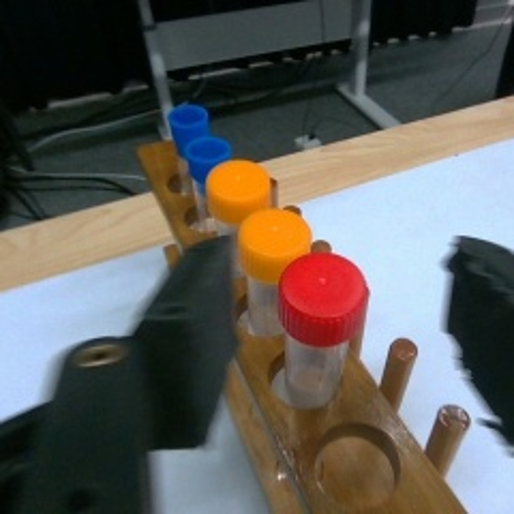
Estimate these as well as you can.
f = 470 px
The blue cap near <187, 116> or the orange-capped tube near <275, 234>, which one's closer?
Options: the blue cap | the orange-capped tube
the orange-capped tube
